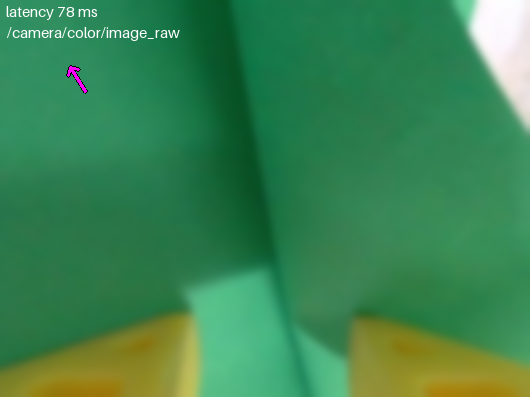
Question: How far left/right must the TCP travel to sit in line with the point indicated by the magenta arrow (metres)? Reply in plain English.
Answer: Probably 0.022m left.

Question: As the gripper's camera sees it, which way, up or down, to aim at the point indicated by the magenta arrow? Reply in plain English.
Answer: Direction: up.

